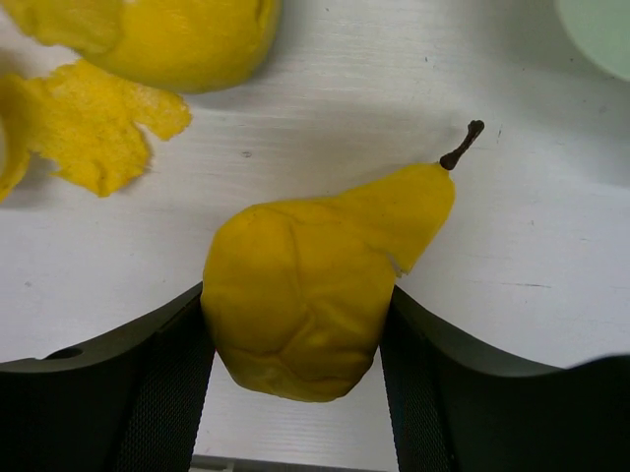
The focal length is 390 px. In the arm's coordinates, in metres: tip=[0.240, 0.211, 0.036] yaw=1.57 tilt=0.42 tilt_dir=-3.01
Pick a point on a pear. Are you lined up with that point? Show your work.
Pear: at (300, 272)
Spot straight below the gripper: (299, 283)
Offset right in the image ≈ 0.005 m
Offset up in the image ≈ 0.026 m
Image right, in the arm's axes = (cos(yaw), sin(yaw)) = (cos(1.57), sin(1.57)) = (0.001, 1.000)
Image up, in the arm's axes = (-sin(yaw), cos(yaw)) = (-1.000, 0.001)
Move = offset right × image right + offset up × image up = 0.005 × (0.001, 1.000) + 0.026 × (-1.000, 0.001) = (-0.026, 0.005) m
Target = tip + move = (0.240, 0.211) + (-0.026, 0.005) = (0.214, 0.216) m
Length of the move = √((-0.026)² + 0.005²) = 0.026 m
Lined up (within 0.02 m)? 0.026 ≥ 0.02, so no
